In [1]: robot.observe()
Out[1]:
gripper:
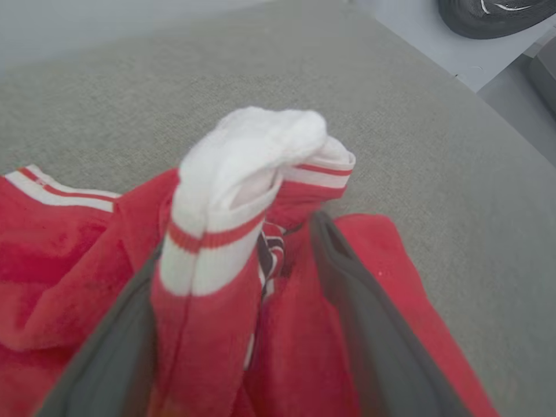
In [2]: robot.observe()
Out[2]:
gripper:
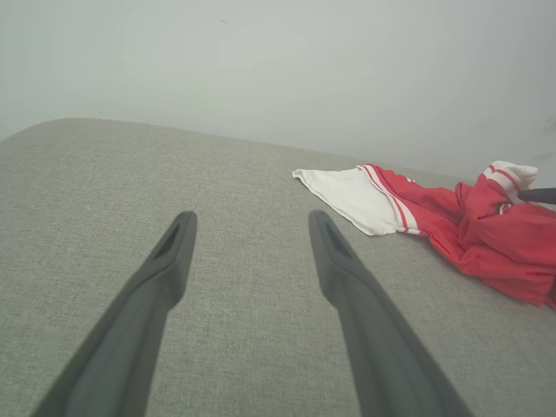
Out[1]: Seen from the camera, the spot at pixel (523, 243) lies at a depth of 28.4 cm.
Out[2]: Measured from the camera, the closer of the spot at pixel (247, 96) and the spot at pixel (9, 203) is the spot at pixel (9, 203).
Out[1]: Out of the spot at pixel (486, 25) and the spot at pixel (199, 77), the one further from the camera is the spot at pixel (486, 25).
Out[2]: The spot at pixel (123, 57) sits 56.9 cm from the camera.
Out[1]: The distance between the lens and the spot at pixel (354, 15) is 43.7 cm.
